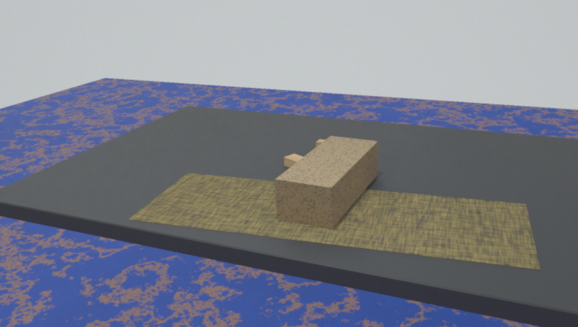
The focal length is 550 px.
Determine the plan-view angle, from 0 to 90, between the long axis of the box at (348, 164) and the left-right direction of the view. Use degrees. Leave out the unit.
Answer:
65
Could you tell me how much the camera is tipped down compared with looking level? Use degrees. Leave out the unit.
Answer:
20
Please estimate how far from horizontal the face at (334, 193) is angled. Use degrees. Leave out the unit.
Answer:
90
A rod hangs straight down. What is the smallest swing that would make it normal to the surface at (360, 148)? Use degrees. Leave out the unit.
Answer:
0
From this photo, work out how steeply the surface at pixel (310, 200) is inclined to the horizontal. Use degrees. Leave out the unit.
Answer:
90
